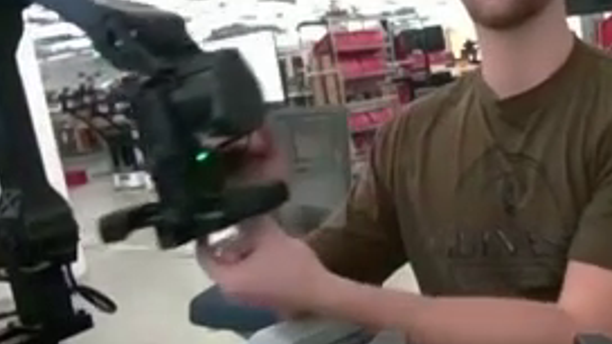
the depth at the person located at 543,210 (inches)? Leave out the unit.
23.9
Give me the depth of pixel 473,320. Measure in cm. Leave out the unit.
55.7
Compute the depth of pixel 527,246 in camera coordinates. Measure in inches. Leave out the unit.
24.2
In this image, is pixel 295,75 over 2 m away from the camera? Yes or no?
Yes
